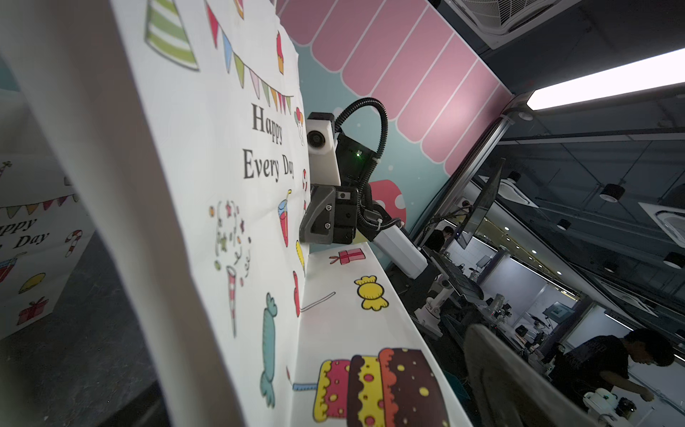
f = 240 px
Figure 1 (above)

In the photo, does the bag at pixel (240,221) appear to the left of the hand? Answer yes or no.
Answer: Yes
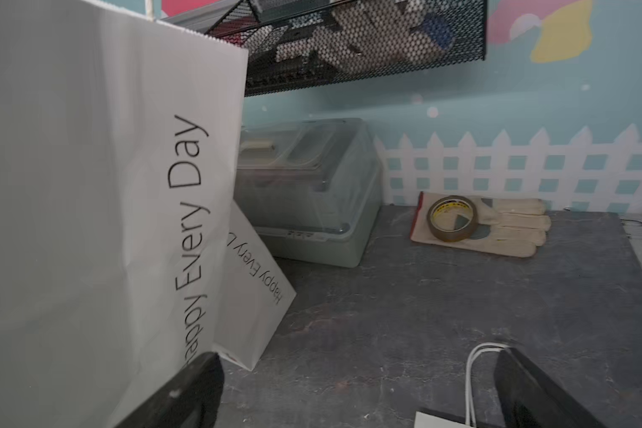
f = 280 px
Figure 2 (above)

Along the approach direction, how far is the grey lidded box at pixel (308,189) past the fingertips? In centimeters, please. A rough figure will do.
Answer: 37 centimetres
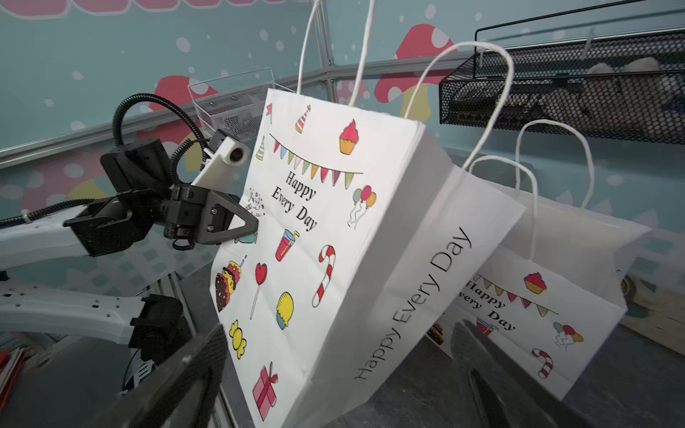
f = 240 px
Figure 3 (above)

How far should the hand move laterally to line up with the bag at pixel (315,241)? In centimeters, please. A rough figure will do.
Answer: Left 2 centimetres
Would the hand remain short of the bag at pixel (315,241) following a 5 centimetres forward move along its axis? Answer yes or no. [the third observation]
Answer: Yes
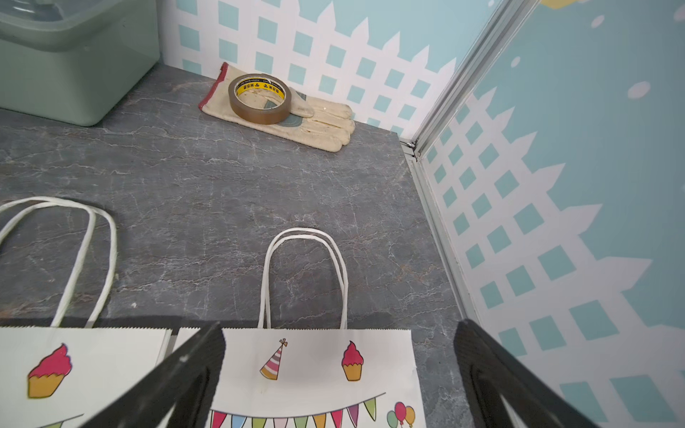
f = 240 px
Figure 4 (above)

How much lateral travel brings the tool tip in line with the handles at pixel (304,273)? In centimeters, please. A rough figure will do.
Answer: Left 4 centimetres
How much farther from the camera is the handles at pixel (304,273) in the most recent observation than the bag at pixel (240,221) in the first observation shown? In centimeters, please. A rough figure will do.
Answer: 18 centimetres
